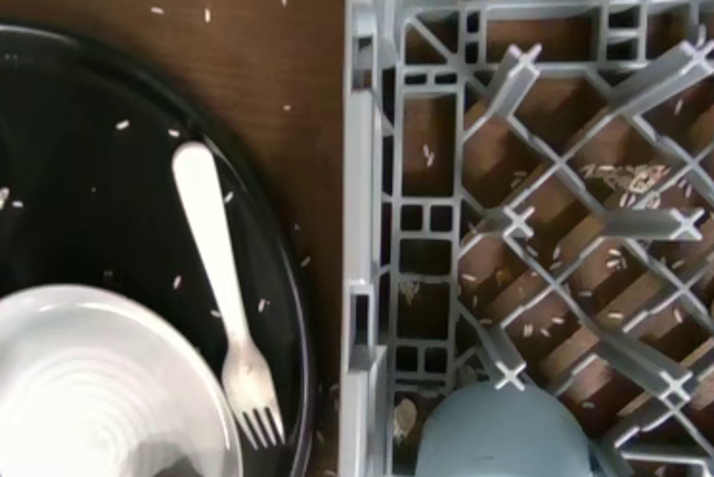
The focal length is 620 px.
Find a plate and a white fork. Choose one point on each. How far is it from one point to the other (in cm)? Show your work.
Plate: pixel (77, 397), depth ≈ 34.4 cm
White fork: pixel (247, 384), depth ≈ 31.2 cm
Difference in the image plane ≈ 9.9 cm
Depth difference = 34.4 - 31.2 = 3.2 cm
Total distance = √(difference in the image plane² + depth difference²) = √(9.9² + 3.2²) = 10.4 cm
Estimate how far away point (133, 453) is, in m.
0.341
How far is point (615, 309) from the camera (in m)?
0.291
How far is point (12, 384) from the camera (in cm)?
35.1
